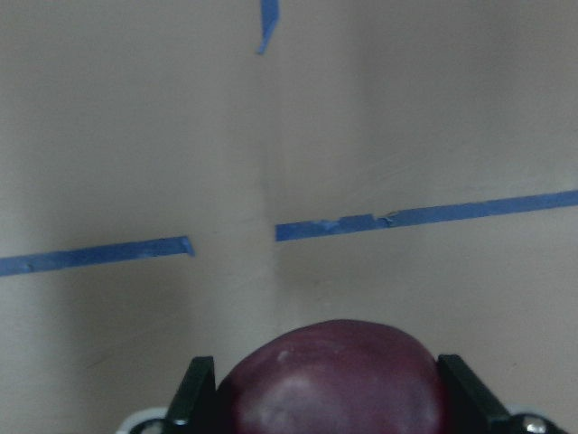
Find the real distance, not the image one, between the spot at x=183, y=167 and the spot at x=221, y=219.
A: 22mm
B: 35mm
B
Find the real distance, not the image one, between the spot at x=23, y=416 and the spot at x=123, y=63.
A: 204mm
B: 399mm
A
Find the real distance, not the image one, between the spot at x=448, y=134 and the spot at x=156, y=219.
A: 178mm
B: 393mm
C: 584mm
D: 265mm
A
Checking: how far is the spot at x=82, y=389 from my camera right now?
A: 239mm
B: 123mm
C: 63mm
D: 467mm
A
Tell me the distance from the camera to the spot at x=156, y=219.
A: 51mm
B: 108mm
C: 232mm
C
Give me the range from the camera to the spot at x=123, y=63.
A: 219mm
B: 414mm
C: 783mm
A
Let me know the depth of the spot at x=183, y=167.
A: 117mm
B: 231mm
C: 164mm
B
